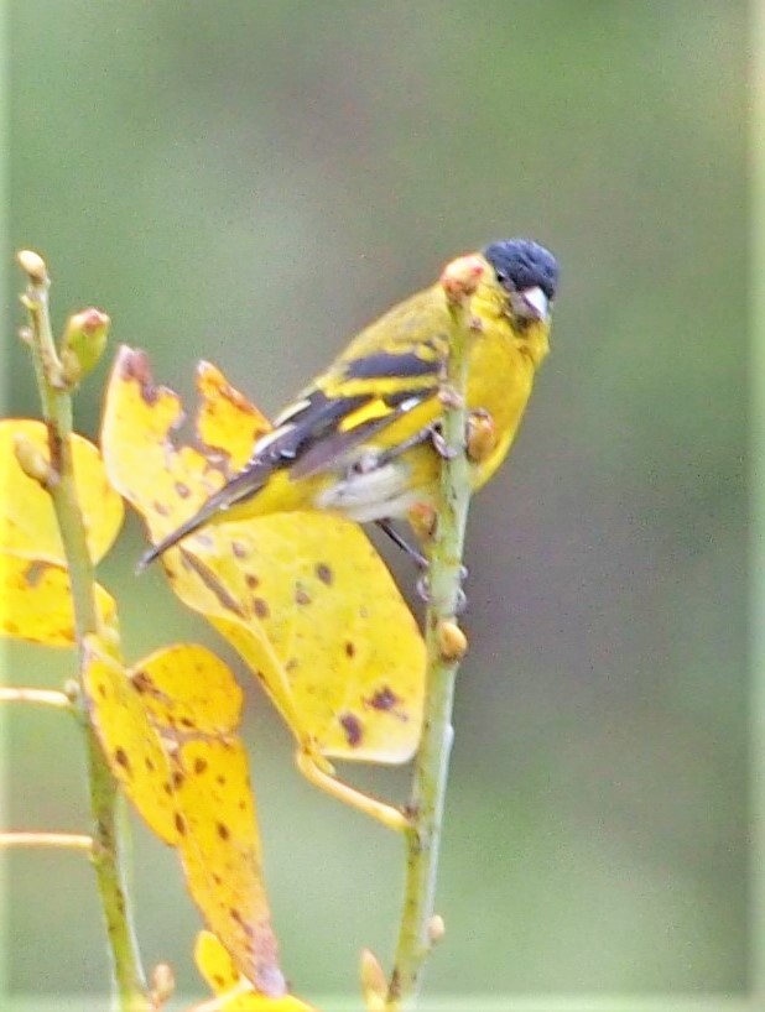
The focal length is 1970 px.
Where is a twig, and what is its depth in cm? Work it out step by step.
Pixel: (436, 653)
Endpoints: (405, 1006), (467, 257)
Size in the image = √((467 − 405)² + (1006 − 257)²) = 752 px
Actual size ≈ 13.5 cm
Depth = focal length × actual size ÷ size in the image = 1970 × 13.5 ÷ 752 = 35.4 cm
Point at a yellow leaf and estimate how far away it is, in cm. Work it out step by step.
Pixel: (270, 574)
Endpoints: (114, 370), (411, 752)
Size in the image = √((411 − 114)² + (752 − 370)²) = 484 px
Actual size ≈ 9.9 cm
Depth = focal length × actual size ÷ size in the image = 1970 × 9.9 ÷ 484 = 40.3 cm
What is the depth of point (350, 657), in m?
0.400
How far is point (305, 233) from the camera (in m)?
0.557
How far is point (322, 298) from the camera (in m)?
0.541
